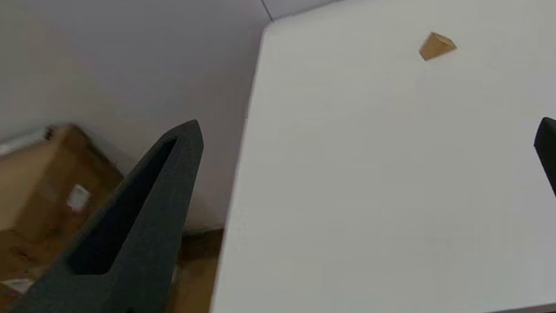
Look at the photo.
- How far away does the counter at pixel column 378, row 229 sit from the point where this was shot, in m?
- ~0.452m
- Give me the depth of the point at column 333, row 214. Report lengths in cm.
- ~49.1cm
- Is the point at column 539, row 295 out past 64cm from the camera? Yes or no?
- No
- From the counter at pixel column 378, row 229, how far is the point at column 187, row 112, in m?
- ~0.700m
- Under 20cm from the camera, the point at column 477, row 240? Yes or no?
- No
